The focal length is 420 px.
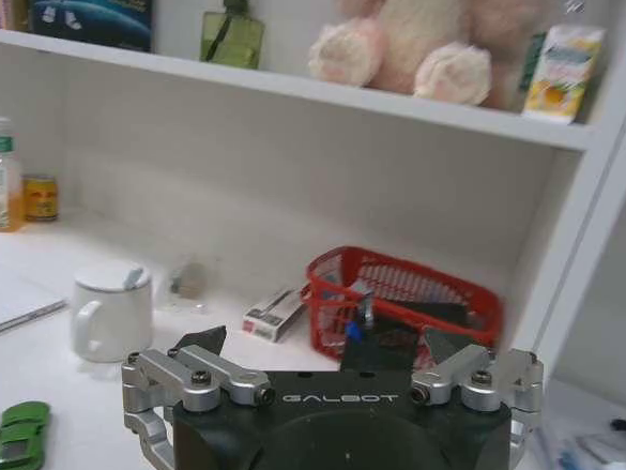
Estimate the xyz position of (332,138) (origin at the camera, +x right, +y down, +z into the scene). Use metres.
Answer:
(0.031, -0.155, 0.677)

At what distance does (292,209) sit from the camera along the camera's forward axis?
734 mm

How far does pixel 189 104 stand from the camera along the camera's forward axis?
78.0 cm

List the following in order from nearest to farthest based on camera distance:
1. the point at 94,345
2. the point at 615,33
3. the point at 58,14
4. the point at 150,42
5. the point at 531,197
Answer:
1. the point at 615,33
2. the point at 94,345
3. the point at 531,197
4. the point at 58,14
5. the point at 150,42

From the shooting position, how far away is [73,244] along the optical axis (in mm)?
767

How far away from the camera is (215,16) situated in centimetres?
67.6

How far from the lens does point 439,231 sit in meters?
0.639

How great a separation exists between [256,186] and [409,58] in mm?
367

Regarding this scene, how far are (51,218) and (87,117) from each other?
0.236 metres

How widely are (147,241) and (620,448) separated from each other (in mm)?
804

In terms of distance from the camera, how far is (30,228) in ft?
2.617

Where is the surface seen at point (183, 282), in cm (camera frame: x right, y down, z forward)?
(-21.0, 7.7, 67.5)

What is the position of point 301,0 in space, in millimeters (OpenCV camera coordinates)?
(-19, -369, 657)

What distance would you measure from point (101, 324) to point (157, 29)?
580mm

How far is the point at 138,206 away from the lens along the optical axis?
88.9 centimetres

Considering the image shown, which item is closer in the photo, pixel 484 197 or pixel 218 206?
pixel 484 197

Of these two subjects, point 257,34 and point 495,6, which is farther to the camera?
point 257,34

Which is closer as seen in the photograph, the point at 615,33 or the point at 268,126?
the point at 615,33

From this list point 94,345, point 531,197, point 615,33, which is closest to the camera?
point 615,33

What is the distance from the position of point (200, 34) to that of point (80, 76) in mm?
329

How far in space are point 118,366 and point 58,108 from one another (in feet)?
2.294

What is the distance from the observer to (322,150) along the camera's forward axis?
0.689 meters

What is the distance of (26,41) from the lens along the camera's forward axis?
23.27 inches
